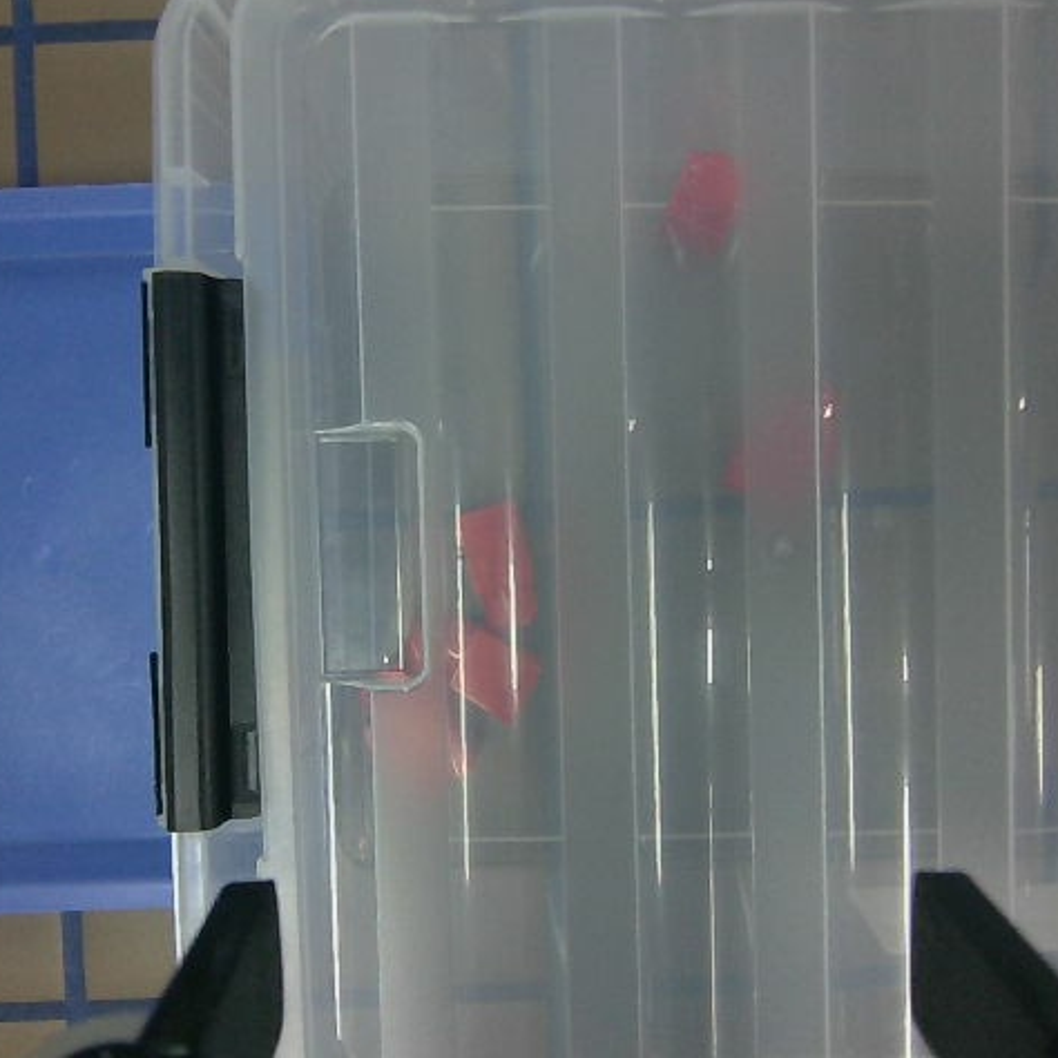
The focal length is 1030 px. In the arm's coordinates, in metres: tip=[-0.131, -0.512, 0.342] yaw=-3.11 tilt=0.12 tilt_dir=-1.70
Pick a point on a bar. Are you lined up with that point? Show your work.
Bar: at (202, 568)
Spot straight below the gripper: (528, 647)
Error right in the image ≈ -0.105 m
Error up in the image ≈ 0.047 m
Image right, in the arm's axes = (cos(yaw), sin(yaw)) = (cos(-3.11), sin(-3.11)) = (-1.000, -0.032)
Image up, in the arm's axes = (-sin(yaw), cos(yaw)) = (0.032, -1.000)
Move = error right × image right + error up × image up = -0.105 × (-1.000, -0.032) + 0.047 × (0.032, -1.000) = (0.107, -0.044) m
Goal = tip + move = (-0.131, -0.512) + (0.107, -0.044) = (-0.024, -0.556) m
Length of the move = √(0.107² + (-0.044)²) = 0.116 m
Lined up (within 0.02 m)? 0.116 ≥ 0.02, so no
